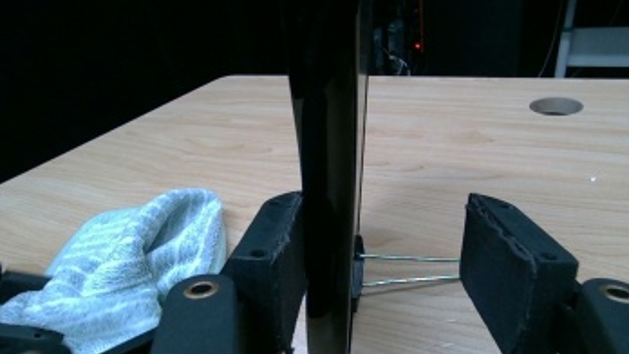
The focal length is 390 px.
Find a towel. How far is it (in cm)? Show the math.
Location: (145, 246)
Endpoints: (56, 329), (213, 194)
Size in the image = sqrt((213 - 56)^2 + (329 - 194)^2) = 207 px
Physical size: about 13.1 cm
Distance = focal length * physical size / size in the image = 390 * 13.1 / 207 = 24.7 cm
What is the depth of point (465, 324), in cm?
20.4
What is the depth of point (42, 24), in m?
0.941
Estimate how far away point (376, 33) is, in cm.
179.0
